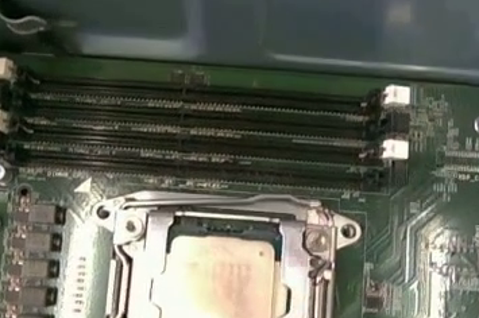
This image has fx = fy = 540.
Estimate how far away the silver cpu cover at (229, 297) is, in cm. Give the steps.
True span ≈ 8.2 cm
Edge pixels: (110, 292), (332, 302)
Span in the image = √((332 − 110)² + (302 − 292)²) = 222 px
Depth = focal length × true span ÷ span in the image = 540 × 8.2 ÷ 222 = 19.9 cm
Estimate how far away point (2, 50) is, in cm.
21.5
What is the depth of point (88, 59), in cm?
21.4
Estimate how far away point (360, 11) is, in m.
0.171
